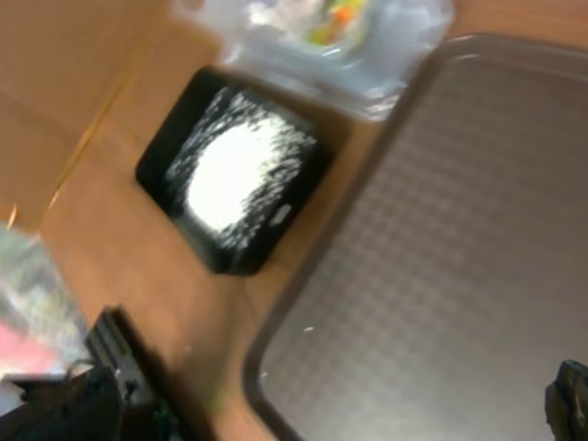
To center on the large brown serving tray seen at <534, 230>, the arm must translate right.
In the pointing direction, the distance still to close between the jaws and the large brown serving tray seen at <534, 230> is 24 cm.
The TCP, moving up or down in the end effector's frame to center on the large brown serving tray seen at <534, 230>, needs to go 6 cm down.
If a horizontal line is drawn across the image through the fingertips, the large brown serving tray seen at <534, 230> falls above it.
